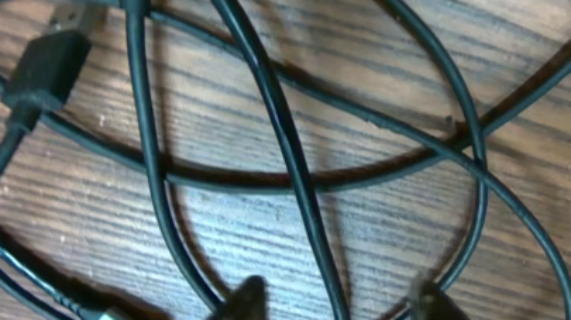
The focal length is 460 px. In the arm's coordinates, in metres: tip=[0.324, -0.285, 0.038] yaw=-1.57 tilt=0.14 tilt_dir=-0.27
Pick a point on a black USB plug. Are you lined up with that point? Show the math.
Black USB plug: pixel (50, 66)
Spot straight below the gripper: (335, 205)
Gap right in the picture ≈ -0.064 m
Gap up in the picture ≈ 0.045 m
Picture right, in the arm's axes = (cos(yaw), sin(yaw)) = (cos(-1.57), sin(-1.57)) = (0.001, -1.000)
Picture up, in the arm's axes = (-sin(yaw), cos(yaw)) = (1.000, 0.001)
Move = gap right × picture right + gap up × picture up = -0.064 × (0.001, -1.000) + 0.045 × (1.000, 0.001) = (0.045, 0.064) m
Goal = tip + move = (0.324, -0.285) + (0.045, 0.064) = (0.369, -0.221) m
Distance to move = √(0.045² + 0.064²) = 0.078 m
Lined up (within 0.02 m)? 0.078 ≥ 0.02, so no
